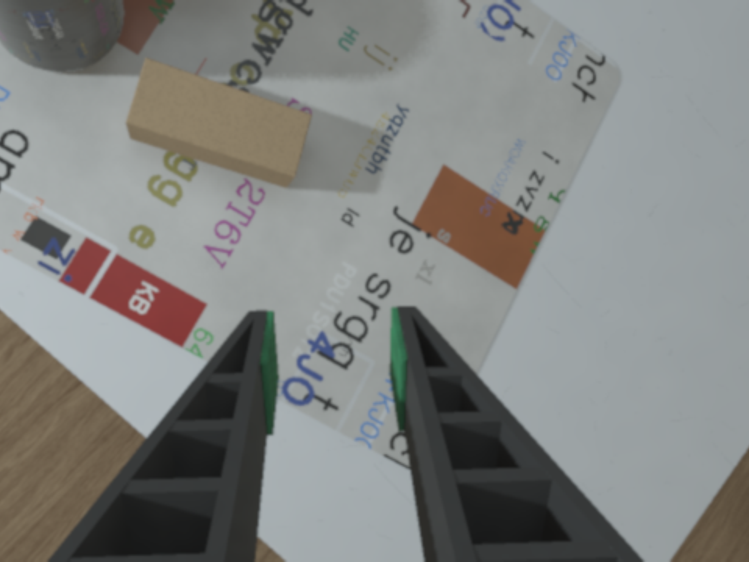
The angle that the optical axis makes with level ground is 73 degrees.
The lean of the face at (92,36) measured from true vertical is 0 degrees.
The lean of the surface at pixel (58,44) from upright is 0 degrees.
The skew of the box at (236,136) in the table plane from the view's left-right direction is 15 degrees.
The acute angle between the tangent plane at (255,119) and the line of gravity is 90 degrees.
